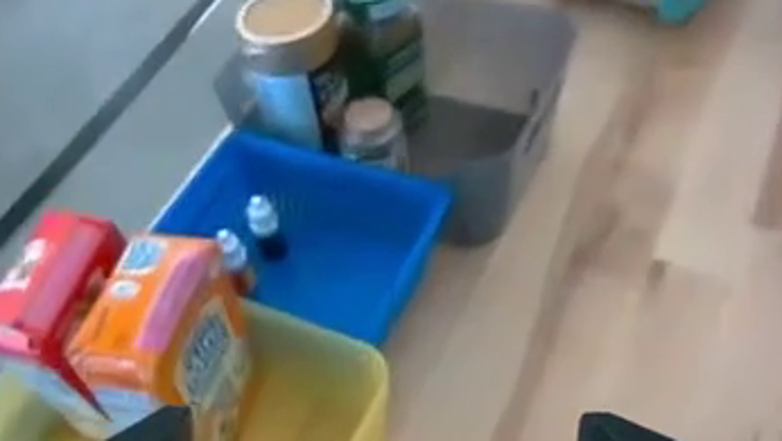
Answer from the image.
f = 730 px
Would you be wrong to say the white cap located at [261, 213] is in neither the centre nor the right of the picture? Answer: no
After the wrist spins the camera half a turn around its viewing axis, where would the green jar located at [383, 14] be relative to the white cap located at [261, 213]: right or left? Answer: left
